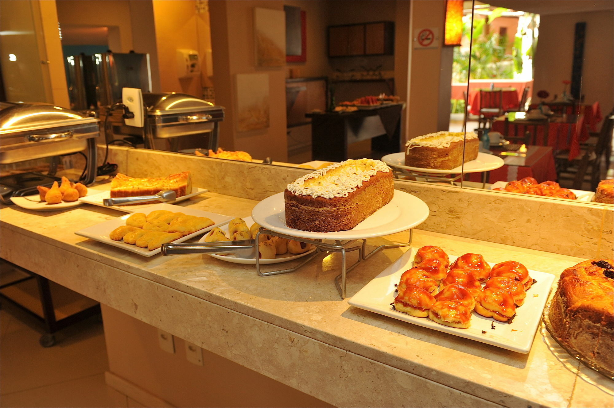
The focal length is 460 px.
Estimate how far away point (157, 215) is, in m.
1.314
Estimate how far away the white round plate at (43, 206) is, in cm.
155.9
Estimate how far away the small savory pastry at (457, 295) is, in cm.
78.7
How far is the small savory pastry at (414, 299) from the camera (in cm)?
78.0
